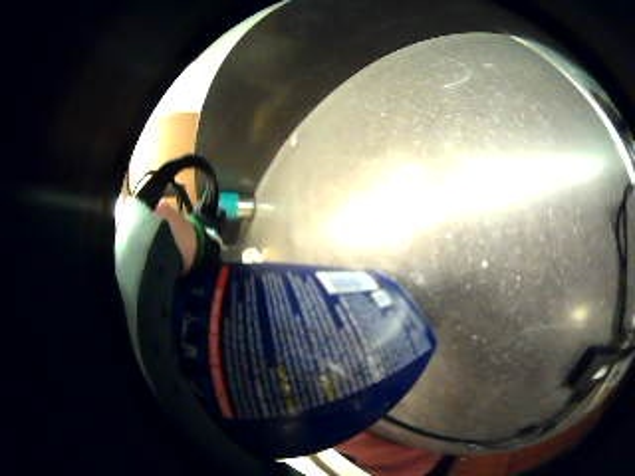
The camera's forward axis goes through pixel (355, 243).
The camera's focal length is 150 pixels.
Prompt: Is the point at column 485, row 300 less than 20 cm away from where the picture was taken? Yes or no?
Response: yes

